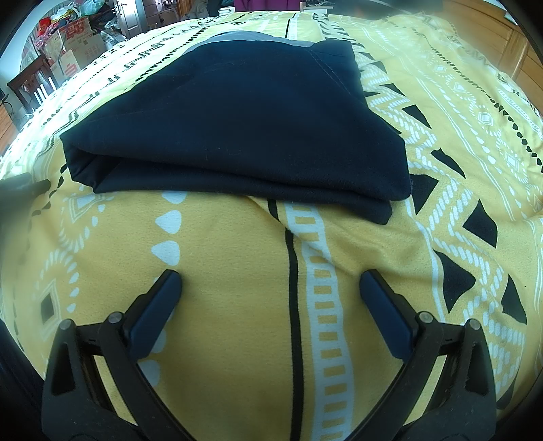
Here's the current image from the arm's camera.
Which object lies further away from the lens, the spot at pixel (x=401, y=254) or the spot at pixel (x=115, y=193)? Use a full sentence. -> Of the spot at pixel (x=401, y=254) and the spot at pixel (x=115, y=193), the one farther from the camera is the spot at pixel (x=115, y=193).
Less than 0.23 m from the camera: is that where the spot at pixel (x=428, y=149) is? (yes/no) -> Yes
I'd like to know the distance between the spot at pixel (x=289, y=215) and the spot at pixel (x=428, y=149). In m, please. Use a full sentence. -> Measured in 3D, the distance from the spot at pixel (x=289, y=215) to the spot at pixel (x=428, y=149) is 0.145 m.
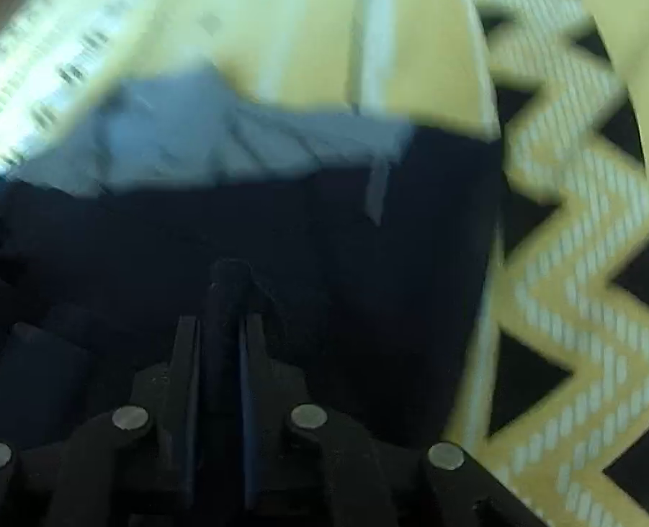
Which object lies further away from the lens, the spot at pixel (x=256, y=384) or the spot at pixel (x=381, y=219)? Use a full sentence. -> Of the spot at pixel (x=256, y=384) and the spot at pixel (x=381, y=219), the one farther from the camera is the spot at pixel (x=381, y=219).
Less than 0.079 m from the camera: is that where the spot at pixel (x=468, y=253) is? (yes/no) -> No
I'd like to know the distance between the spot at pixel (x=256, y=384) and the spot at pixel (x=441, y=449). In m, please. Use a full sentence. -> Measured in 3D, the distance from the spot at pixel (x=256, y=384) to the spot at pixel (x=441, y=449) is 0.041 m.
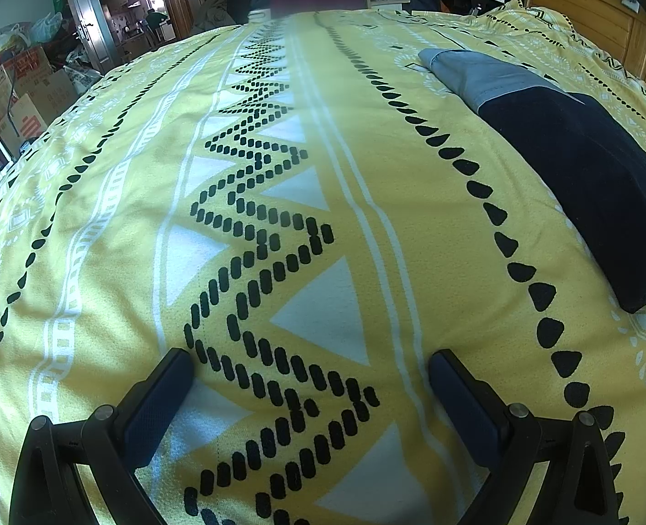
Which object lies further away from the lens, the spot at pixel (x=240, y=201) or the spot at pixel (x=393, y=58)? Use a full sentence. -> Of the spot at pixel (x=240, y=201) and the spot at pixel (x=393, y=58), the one farther from the camera is the spot at pixel (x=393, y=58).
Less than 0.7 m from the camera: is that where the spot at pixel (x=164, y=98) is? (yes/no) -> Yes
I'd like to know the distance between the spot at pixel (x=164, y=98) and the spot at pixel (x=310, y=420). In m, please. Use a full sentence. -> Measured in 3D, the distance from the spot at pixel (x=164, y=98) to the spot at pixel (x=310, y=420) is 0.409 m.
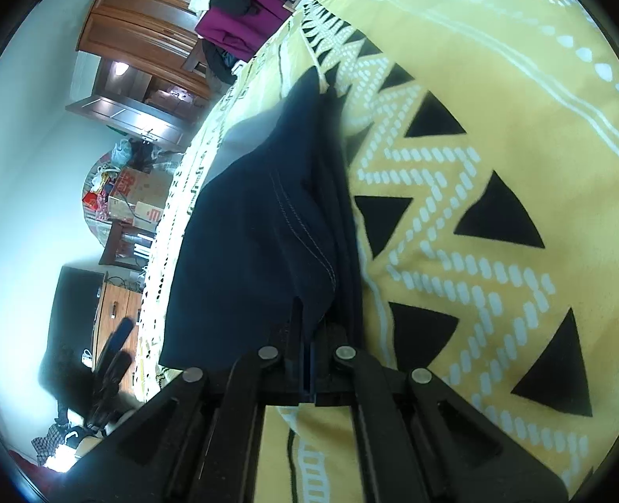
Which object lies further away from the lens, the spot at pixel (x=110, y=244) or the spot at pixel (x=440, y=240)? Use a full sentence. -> Of the spot at pixel (x=110, y=244) and the spot at pixel (x=440, y=240), the one farther from the camera is the spot at pixel (x=110, y=244).
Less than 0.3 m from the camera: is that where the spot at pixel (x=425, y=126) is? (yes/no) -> Yes
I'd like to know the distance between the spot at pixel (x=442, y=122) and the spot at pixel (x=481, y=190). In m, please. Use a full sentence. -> Measured in 3D, the distance from the spot at pixel (x=442, y=122) to the spot at pixel (x=481, y=190) is 0.048 m.
